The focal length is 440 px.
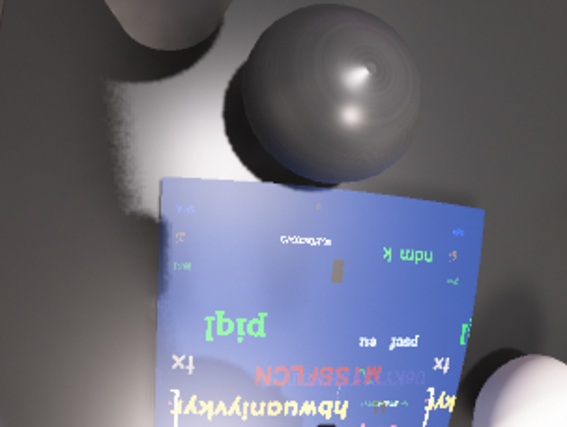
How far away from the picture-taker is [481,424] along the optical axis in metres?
0.188

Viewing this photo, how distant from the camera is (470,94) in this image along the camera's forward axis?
21.4 cm

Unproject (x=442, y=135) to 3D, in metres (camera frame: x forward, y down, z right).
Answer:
(0.209, -0.040, 0.080)

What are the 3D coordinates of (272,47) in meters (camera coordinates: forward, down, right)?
(0.136, -0.053, -0.002)

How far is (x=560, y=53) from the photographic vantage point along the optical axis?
23.2 cm

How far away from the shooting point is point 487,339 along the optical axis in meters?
0.220

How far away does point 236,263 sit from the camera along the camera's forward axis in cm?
17.7

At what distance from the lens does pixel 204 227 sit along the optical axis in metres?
0.174

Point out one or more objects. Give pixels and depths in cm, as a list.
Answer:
- book (305,343): 18.5 cm
- ball (334,92): 12.8 cm

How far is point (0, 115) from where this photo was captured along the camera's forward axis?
16.1cm

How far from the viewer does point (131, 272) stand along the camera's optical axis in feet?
0.576
